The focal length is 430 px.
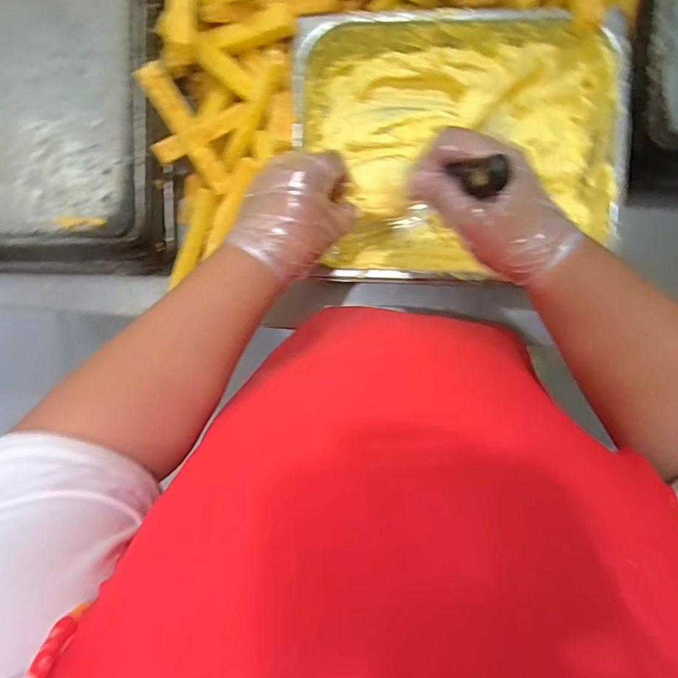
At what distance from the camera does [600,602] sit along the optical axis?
0.135 meters

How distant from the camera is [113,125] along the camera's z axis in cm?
42.1

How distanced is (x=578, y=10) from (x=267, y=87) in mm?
296

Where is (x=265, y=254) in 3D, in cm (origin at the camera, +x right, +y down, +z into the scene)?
(-5.6, -6.5, 32.4)

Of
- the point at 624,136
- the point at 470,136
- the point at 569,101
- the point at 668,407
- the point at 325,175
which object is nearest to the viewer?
the point at 668,407

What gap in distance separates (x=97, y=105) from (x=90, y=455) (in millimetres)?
364

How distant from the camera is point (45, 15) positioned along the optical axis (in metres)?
0.425

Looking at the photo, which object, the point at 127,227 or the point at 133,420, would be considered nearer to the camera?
the point at 133,420

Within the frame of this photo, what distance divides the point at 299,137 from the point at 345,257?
132mm

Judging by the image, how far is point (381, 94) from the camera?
0.470 metres

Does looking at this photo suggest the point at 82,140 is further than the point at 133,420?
Yes

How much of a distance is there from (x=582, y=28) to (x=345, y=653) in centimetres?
51.6

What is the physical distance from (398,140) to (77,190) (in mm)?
345

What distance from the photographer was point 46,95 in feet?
1.412

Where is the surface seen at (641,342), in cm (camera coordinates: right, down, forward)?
(19.4, 0.1, 27.6)

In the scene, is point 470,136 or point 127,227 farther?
point 127,227

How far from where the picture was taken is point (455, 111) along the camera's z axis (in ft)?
1.482

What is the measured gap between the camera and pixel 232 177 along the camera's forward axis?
0.448m

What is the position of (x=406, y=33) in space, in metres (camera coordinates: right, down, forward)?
(0.066, -0.304, 0.415)

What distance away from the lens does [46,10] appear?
423 mm

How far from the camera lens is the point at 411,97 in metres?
0.463

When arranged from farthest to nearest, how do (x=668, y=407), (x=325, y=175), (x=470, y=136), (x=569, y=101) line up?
(x=569, y=101), (x=325, y=175), (x=470, y=136), (x=668, y=407)

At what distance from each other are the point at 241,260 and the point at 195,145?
190mm
